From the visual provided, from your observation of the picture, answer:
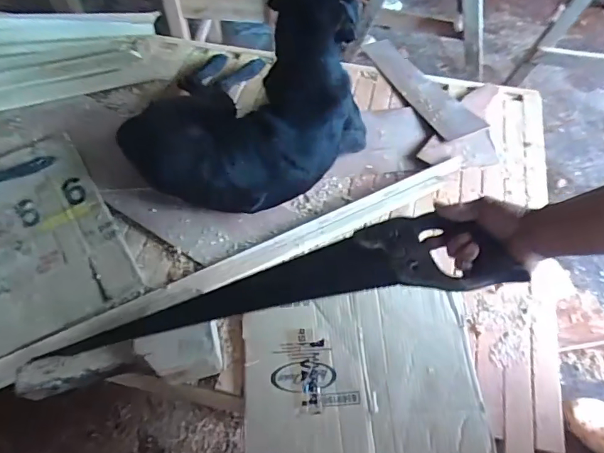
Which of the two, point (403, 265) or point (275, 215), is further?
point (275, 215)

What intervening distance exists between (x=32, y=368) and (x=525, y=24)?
229.1 cm

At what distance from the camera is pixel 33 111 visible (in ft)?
3.710

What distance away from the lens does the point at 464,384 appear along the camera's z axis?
0.780 meters

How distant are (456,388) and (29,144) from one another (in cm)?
100.1

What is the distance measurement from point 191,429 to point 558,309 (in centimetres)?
102.7

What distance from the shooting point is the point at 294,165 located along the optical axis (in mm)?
880

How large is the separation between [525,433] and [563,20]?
1349mm

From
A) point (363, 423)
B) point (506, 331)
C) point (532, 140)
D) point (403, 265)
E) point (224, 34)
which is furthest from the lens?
point (224, 34)

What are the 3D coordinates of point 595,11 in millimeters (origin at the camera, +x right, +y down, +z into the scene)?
(1266, -927, 2038)

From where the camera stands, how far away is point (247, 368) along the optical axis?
2.567 feet

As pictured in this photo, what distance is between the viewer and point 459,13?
150.6 cm

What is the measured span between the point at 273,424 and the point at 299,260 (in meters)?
0.264

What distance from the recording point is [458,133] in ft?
3.553

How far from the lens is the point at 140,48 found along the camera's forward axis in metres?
1.304

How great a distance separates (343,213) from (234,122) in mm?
287

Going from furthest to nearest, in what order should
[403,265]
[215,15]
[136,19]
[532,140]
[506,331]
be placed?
[215,15], [136,19], [532,140], [506,331], [403,265]

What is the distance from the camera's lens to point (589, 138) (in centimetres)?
171.2

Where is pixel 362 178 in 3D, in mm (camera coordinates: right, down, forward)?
(131, -104, 1024)

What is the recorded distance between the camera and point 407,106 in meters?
1.152

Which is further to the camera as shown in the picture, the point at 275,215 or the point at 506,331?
the point at 275,215

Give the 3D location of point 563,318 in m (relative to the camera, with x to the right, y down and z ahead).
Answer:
(0.719, 0.253, 1.298)
